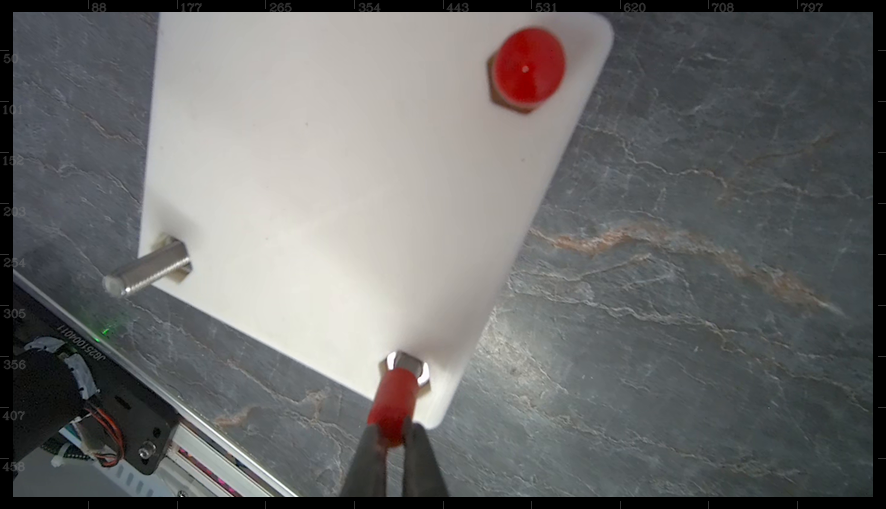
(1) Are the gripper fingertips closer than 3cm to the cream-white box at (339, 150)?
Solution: no
